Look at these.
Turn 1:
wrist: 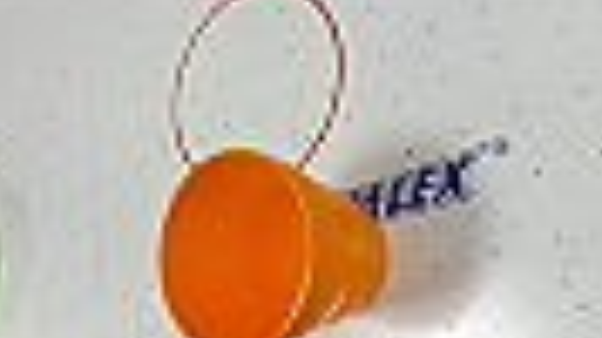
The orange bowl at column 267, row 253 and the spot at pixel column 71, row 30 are 29.0 cm apart.
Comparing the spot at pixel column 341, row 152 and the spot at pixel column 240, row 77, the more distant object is the spot at pixel column 240, row 77.
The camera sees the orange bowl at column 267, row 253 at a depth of 28.4 cm.
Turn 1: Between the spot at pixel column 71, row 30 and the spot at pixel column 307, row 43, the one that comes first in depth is the spot at pixel column 307, row 43.
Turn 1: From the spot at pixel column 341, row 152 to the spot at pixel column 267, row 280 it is 7.1 cm.
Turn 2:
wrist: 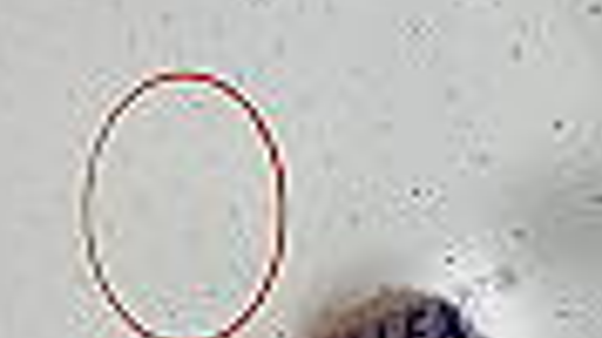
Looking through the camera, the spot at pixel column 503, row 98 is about 19.6 cm away.
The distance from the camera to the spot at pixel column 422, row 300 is 21.3 cm.
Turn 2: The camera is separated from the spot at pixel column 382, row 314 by 22.2 cm.
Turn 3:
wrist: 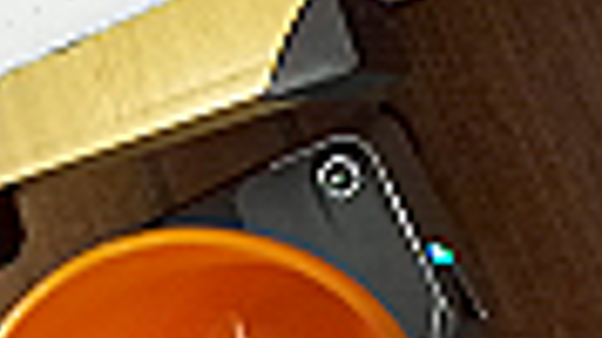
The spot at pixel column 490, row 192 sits 102.2 cm from the camera.
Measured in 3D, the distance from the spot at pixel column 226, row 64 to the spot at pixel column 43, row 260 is 128.8 cm.
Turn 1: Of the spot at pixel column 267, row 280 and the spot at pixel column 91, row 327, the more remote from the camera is the spot at pixel column 91, row 327.
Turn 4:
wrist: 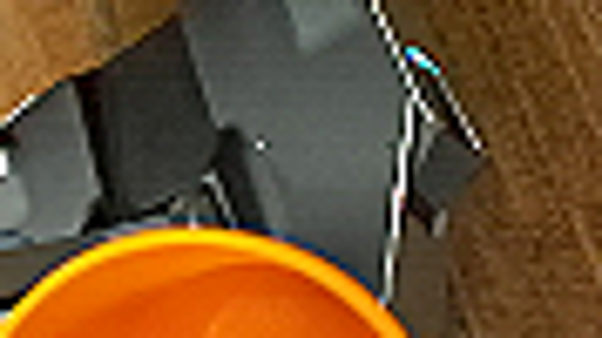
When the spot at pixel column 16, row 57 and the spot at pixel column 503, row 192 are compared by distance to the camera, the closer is the spot at pixel column 503, row 192.
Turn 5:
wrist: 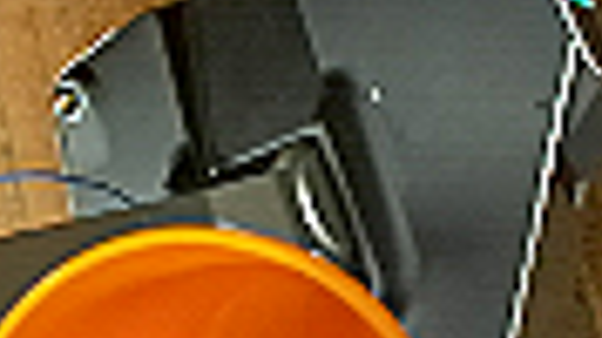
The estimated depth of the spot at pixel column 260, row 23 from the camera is 67.9 cm.
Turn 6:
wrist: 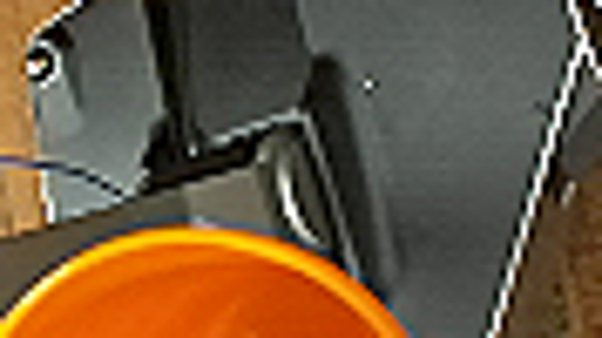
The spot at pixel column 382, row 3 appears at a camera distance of 52.1 cm.
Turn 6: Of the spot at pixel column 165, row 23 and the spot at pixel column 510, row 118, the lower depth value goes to the spot at pixel column 510, row 118.
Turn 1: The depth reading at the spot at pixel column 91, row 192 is 42.7 cm.
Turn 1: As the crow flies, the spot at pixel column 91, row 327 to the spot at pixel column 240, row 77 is 19.3 cm.
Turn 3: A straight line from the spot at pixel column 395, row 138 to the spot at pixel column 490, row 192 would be 24.8 cm long.
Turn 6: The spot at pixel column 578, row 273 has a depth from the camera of 76.4 cm.
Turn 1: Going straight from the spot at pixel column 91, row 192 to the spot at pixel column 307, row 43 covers 19.9 cm.
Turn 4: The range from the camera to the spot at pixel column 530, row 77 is 81.5 cm.
